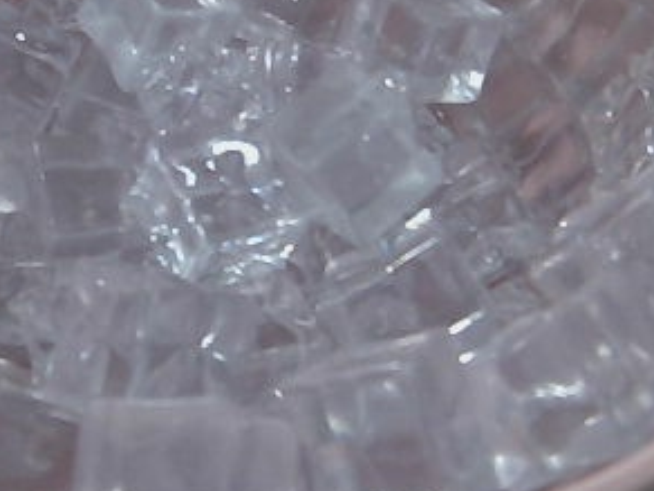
Between the surface at column 402, row 270 and the surface at column 301, row 469, the one more in the foreground is the surface at column 301, row 469.
The distance from the surface at column 444, row 36 to the surface at column 200, row 45 is 49 mm.
In camera coordinates, the surface at column 493, row 258 has a depth of 190 mm.
